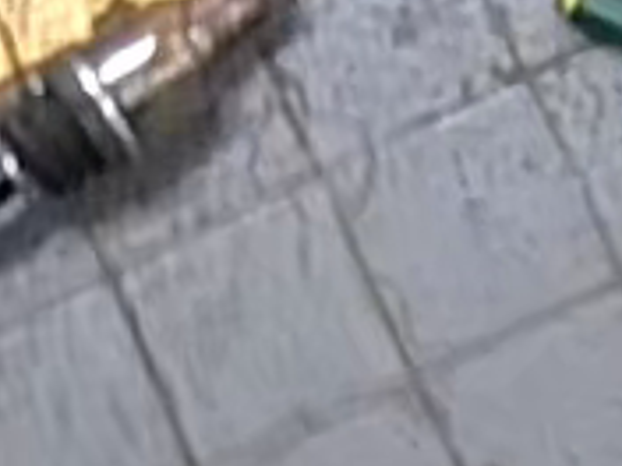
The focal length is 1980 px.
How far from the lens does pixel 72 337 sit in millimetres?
1335

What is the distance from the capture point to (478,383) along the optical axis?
4.231 feet

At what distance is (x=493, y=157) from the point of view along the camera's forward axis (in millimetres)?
1319

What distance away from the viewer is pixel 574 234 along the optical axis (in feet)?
4.29

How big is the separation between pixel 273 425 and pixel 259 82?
0.23m

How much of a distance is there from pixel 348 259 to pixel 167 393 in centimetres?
14.5

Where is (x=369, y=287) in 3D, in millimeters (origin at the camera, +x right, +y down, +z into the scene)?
(39, 36, 1323)

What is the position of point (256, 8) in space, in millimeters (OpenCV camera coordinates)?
(-36, -149, 1323)

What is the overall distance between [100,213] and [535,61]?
0.995 feet

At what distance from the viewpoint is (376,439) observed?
4.195ft

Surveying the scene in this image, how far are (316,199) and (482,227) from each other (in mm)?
112

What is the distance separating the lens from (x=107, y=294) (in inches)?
52.48

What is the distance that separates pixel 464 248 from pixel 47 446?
29.8 centimetres

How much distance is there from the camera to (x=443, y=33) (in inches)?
52.33

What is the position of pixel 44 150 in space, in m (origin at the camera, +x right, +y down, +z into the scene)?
(-0.166, -0.053, 1.281)

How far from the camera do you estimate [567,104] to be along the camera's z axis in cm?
131.3

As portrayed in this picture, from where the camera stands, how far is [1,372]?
133.8cm
